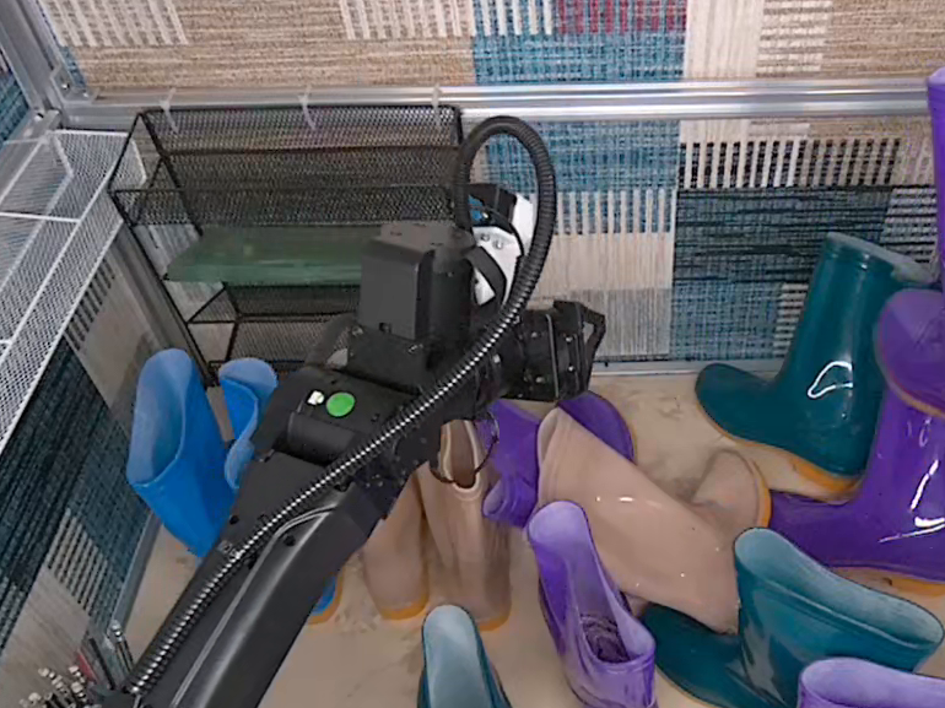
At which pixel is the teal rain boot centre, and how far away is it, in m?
(798, 609), 0.712 m
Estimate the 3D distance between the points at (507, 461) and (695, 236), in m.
0.43
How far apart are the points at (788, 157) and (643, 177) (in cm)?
16.4
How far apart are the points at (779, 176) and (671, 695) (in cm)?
59.0
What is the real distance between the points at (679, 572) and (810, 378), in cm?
31.3
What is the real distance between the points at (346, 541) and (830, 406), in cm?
69.1
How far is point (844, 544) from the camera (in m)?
1.01
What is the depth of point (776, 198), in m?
1.09
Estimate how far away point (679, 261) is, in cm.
115.5
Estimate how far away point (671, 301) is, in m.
1.20
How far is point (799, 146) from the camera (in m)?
1.03
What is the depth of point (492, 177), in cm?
105.3
